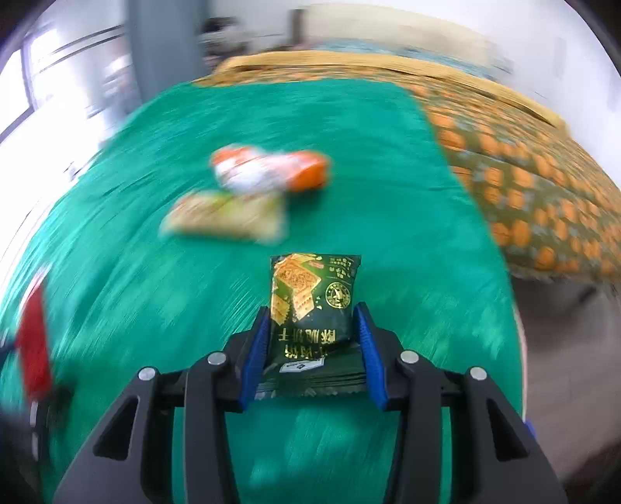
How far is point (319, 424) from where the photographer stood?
0.297 feet

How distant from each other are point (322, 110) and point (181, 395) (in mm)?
385

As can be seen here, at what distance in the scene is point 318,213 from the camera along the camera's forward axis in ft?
0.584

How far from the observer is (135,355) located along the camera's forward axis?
0.109 m

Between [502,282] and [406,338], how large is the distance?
8.8cm

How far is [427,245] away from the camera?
6.00 inches

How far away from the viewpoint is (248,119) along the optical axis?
31.3 centimetres

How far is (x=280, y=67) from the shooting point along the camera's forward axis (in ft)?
2.302

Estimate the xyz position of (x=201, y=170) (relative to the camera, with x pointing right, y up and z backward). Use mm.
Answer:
(-118, 94, -231)

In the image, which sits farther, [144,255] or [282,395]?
[144,255]

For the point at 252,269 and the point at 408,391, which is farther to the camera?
the point at 252,269

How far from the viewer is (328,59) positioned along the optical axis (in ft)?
2.348

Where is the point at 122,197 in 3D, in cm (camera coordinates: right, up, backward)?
(-22.6, 7.2, -21.8)

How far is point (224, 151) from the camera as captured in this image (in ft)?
0.646

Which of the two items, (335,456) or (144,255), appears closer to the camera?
(335,456)

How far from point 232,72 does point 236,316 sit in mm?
933

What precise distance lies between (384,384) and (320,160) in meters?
0.152

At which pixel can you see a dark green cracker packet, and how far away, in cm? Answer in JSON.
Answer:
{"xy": [310, 306], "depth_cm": 10.3}
